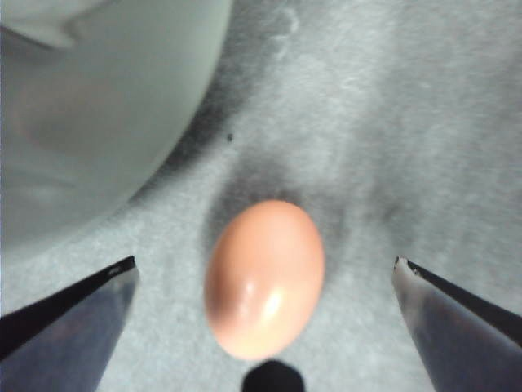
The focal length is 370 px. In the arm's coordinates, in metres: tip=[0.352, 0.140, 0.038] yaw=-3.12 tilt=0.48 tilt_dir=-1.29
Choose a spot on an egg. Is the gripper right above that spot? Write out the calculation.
Egg: at (263, 278)
Going straight down, the gripper lands at: (267, 265)
Offset right in the image: about -0.001 m
Offset up in the image: about -0.004 m
Image right, in the arm's axes = (cos(yaw), sin(yaw)) = (cos(-3.12), sin(-3.12)) = (-1.000, -0.022)
Image up, in the arm's axes = (-sin(yaw), cos(yaw)) = (0.022, -1.000)
Move = offset right * image right + offset up * image up = -0.001 * (-1.000, -0.022) + (-0.004) * (0.022, -1.000) = (0.001, 0.004) m
Target = tip + move = (0.352, 0.140) + (0.001, 0.004) = (0.353, 0.144) m
Distance to move = sqrt(0.001^2 + 0.004^2) = 0.004 m
Lined up (within 0.02 m)? 0.004 < 0.02, so yes
